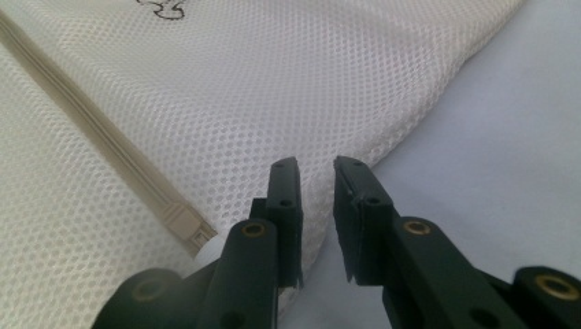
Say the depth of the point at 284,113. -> 0.153 m
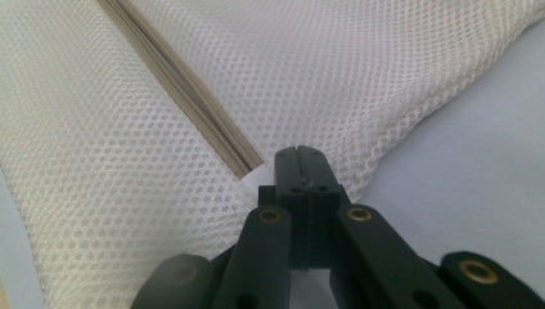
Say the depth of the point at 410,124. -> 0.106 m
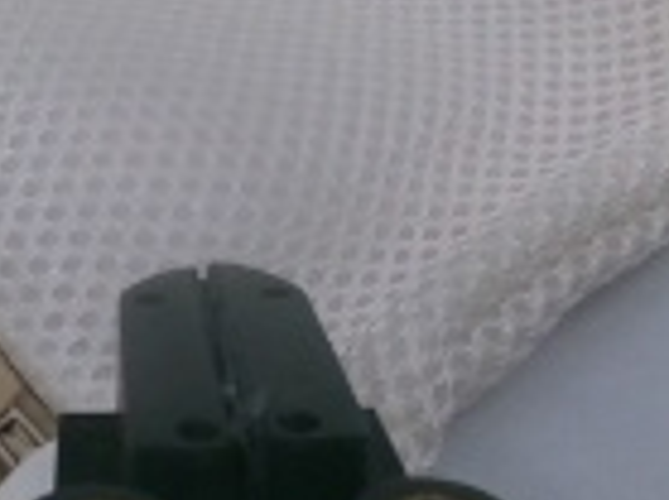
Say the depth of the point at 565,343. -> 0.152 m
